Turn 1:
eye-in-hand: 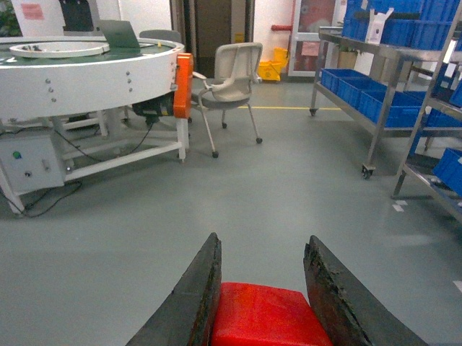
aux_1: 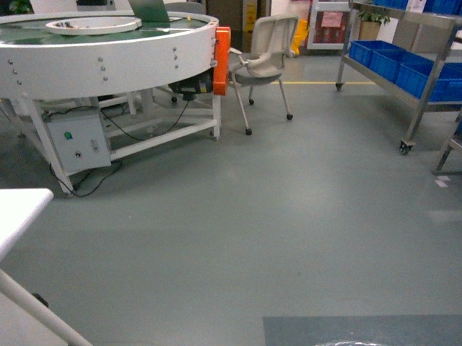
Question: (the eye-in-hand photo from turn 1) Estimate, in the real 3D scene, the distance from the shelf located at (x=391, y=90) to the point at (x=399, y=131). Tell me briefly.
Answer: 0.32 m or so.

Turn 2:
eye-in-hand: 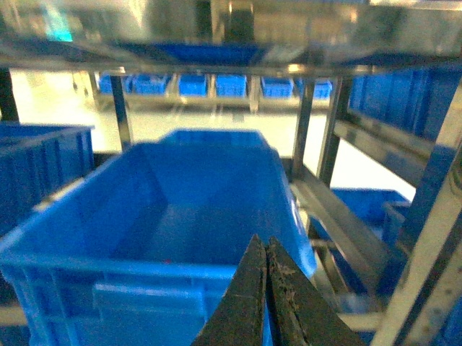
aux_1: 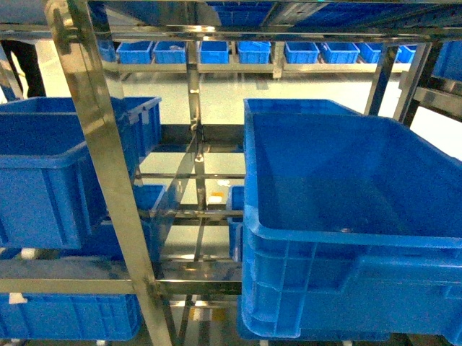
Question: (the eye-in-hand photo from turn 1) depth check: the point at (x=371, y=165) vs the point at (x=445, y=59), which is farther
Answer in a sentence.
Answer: I think the point at (x=371, y=165).

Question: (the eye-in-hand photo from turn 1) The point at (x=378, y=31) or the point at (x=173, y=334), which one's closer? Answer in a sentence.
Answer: The point at (x=173, y=334) is the nearer one.

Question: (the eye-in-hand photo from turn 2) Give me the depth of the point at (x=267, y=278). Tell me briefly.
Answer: 0.09 m or so.

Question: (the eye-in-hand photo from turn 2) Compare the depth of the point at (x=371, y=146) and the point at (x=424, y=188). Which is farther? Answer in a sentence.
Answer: It would be the point at (x=371, y=146).

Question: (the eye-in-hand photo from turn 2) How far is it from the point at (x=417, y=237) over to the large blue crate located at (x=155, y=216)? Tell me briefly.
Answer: Approximately 0.51 m.

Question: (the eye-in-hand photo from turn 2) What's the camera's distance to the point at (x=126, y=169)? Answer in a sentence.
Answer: The depth is 0.59 m.

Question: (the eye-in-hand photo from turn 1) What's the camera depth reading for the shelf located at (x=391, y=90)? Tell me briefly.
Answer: About 1.85 m.

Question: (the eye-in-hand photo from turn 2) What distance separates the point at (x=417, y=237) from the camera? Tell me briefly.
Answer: Close to 0.38 m.

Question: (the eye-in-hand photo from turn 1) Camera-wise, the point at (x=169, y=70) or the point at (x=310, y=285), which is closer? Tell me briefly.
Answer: Looks like the point at (x=310, y=285).

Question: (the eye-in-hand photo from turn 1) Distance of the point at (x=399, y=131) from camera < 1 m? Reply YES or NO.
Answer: NO

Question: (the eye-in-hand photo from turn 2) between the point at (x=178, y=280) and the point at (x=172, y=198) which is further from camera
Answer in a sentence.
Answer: It would be the point at (x=172, y=198).

